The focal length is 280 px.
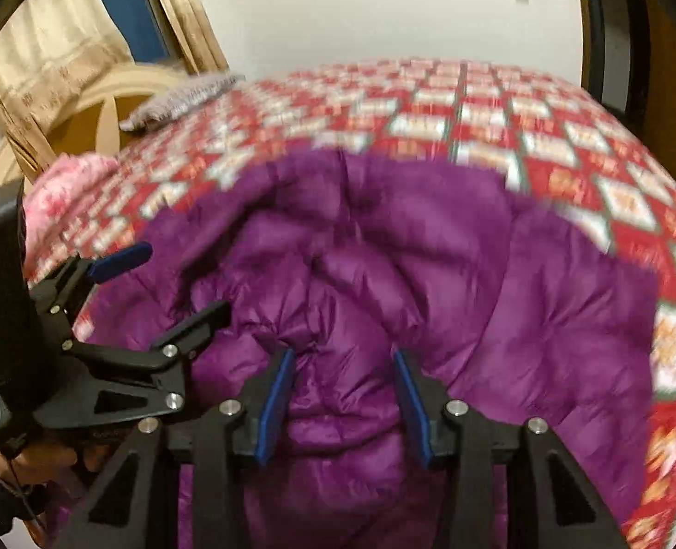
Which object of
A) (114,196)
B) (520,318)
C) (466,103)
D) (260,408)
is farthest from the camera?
(114,196)

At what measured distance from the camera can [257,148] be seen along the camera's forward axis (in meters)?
0.417

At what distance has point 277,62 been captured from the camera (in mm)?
1622

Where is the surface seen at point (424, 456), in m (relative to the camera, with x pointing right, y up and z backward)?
(0.023, -0.049, -0.062)

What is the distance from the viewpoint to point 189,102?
100.1 cm

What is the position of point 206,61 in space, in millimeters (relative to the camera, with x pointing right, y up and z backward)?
(-828, 1353, -1258)

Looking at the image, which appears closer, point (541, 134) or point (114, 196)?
point (541, 134)

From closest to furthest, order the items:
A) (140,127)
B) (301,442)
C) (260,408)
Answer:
(260,408) → (301,442) → (140,127)

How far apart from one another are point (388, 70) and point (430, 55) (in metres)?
1.085

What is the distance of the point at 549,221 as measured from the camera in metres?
0.166

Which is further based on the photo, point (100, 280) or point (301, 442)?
point (100, 280)

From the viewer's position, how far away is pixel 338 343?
121 millimetres

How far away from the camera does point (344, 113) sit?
439 mm

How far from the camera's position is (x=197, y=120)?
79.7cm

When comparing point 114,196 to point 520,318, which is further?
point 114,196

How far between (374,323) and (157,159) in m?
0.748

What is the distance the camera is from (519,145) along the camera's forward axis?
11.11 inches

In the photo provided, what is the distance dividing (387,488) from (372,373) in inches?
2.05

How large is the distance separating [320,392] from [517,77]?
93.0 centimetres

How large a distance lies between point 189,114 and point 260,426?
134.8 centimetres

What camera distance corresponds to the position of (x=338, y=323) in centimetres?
12.6

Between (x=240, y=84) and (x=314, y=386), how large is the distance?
1.658m

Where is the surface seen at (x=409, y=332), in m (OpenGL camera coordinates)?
(0.033, -0.027, -0.126)
